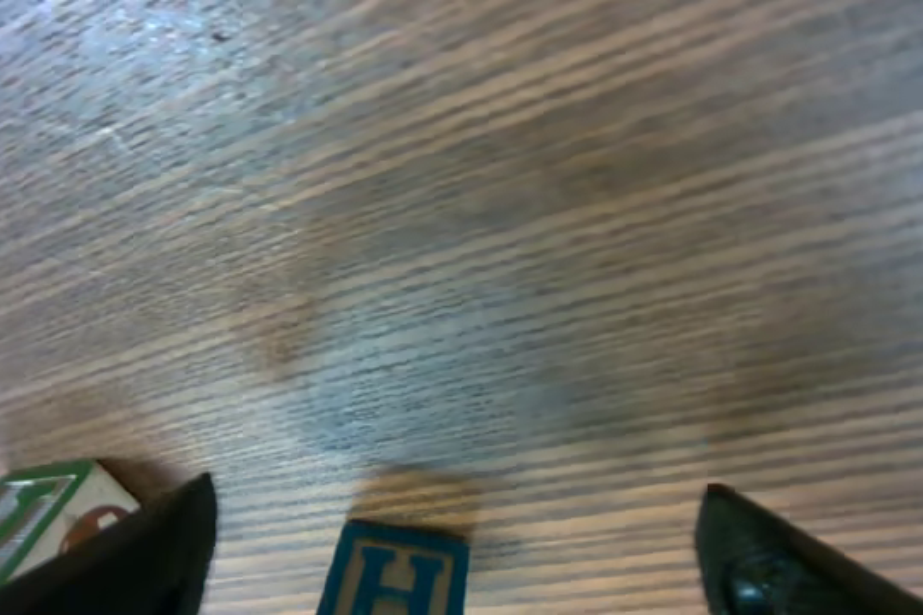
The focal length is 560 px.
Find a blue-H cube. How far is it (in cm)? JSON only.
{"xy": [399, 573], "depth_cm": 12.2}
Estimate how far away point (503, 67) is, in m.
0.067
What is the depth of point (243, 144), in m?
0.077
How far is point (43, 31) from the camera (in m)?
0.070
